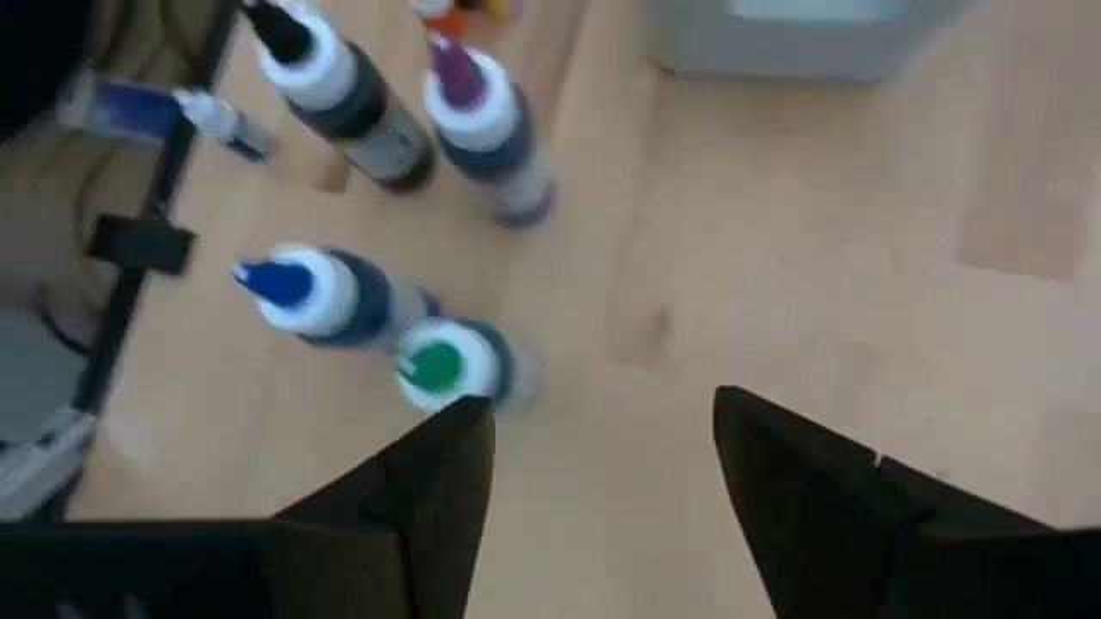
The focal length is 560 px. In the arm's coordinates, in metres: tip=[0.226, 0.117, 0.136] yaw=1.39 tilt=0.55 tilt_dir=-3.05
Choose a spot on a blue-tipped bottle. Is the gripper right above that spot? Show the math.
Blue-tipped bottle: pixel (331, 300)
Spot straight below the gripper: (629, 407)
Offset right in the picture: about -0.088 m
Offset up in the picture: about 0.032 m
Picture right, in the arm's axes = (cos(yaw), sin(yaw)) = (cos(1.39), sin(1.39)) = (0.180, 0.984)
Picture up, in the arm's axes = (-sin(yaw), cos(yaw)) = (-0.984, 0.180)
Move = offset right * picture right + offset up * picture up = -0.088 * (0.180, 0.984) + 0.032 * (-0.984, 0.180) = (-0.047, -0.081) m
New position = tip + move = (0.226, 0.117) + (-0.047, -0.081) = (0.179, 0.036) m
Distance to move = sqrt((-0.047)^2 + (-0.081)^2) = 0.094 m
Lined up (within 0.02 m)? 0.094 >= 0.02, so no
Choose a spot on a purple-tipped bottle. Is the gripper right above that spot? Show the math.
Purple-tipped bottle: pixel (479, 110)
Spot straight below the gripper: (629, 407)
Offset right in the picture: about -0.041 m
Offset up in the picture: about 0.089 m
Picture right, in the arm's axes = (cos(yaw), sin(yaw)) = (cos(1.39), sin(1.39)) = (0.180, 0.984)
Picture up, in the arm's axes = (-sin(yaw), cos(yaw)) = (-0.984, 0.180)
Move = offset right * picture right + offset up * picture up = -0.041 * (0.180, 0.984) + 0.089 * (-0.984, 0.180) = (-0.095, -0.024) m
New position = tip + move = (0.226, 0.117) + (-0.095, -0.024) = (0.131, 0.093) m
Distance to move = sqrt((-0.095)^2 + (-0.024)^2) = 0.098 m
Lined up (within 0.02 m)? 0.098 >= 0.02, so no
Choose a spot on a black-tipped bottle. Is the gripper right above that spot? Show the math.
Black-tipped bottle: pixel (315, 66)
Spot straight below the gripper: (629, 407)
Offset right in the picture: about -0.096 m
Offset up in the picture: about 0.109 m
Picture right, in the arm's axes = (cos(yaw), sin(yaw)) = (cos(1.39), sin(1.39)) = (0.180, 0.984)
Picture up, in the arm's axes = (-sin(yaw), cos(yaw)) = (-0.984, 0.180)
Move = offset right * picture right + offset up * picture up = -0.096 * (0.180, 0.984) + 0.109 * (-0.984, 0.180) = (-0.125, -0.075) m
New position = tip + move = (0.226, 0.117) + (-0.125, -0.075) = (0.101, 0.042) m
Distance to move = sqrt((-0.125)^2 + (-0.075)^2) = 0.146 m
Lined up (within 0.02 m)? 0.146 >= 0.02, so no
